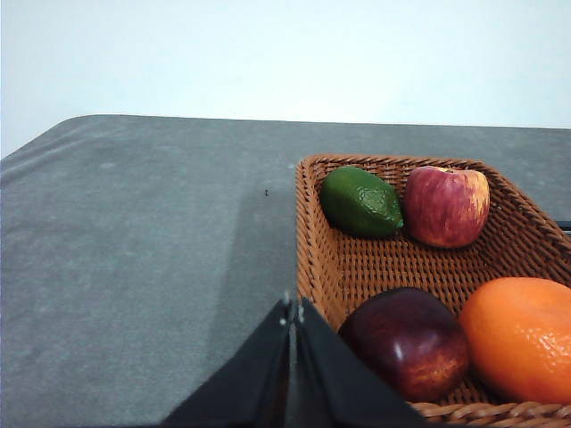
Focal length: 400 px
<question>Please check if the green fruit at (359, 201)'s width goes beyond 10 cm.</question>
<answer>No</answer>
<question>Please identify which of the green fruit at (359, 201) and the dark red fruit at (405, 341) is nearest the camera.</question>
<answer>The dark red fruit</answer>
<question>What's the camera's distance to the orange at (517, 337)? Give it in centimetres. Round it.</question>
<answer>~21 cm</answer>
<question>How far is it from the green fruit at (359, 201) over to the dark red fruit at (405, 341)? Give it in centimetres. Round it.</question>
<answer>~17 cm</answer>
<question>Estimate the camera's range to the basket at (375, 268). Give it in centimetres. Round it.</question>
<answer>~34 cm</answer>
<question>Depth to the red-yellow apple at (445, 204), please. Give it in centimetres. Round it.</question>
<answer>~33 cm</answer>
